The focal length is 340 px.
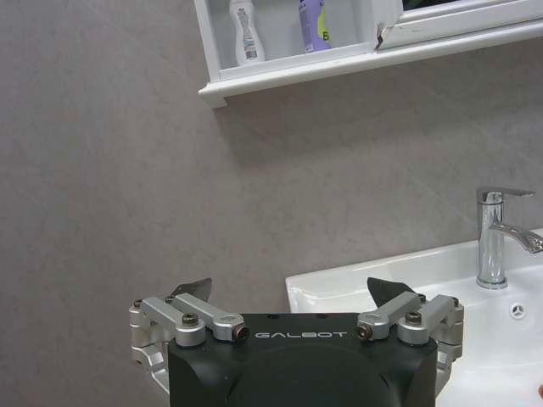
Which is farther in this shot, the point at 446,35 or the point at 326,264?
the point at 326,264

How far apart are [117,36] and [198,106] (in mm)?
195

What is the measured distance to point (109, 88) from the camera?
629mm

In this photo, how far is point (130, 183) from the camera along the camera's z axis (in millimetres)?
656

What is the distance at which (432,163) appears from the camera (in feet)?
2.19

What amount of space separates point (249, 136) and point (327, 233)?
9.75 inches

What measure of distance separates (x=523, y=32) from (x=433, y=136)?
20.6 centimetres

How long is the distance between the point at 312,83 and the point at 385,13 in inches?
6.32

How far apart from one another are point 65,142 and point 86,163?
5.5 centimetres

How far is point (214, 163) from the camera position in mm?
655

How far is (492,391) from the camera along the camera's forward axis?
536mm

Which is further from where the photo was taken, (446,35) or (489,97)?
(489,97)

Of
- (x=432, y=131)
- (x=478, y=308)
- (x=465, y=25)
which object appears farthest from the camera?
(x=432, y=131)

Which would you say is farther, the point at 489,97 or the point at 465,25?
the point at 489,97

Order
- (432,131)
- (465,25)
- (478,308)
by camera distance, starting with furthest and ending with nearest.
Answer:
1. (432,131)
2. (478,308)
3. (465,25)

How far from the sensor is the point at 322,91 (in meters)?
0.64

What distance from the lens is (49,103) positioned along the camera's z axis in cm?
63.0

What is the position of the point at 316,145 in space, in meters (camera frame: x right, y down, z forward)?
(0.082, -0.121, 0.655)

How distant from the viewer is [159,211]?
0.67m

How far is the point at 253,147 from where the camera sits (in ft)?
2.14

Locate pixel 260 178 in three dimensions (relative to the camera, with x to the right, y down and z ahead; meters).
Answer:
(-0.029, -0.057, 0.661)

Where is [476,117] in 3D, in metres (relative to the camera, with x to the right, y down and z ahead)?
(0.398, -0.177, 0.656)

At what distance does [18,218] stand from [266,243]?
50.2 cm
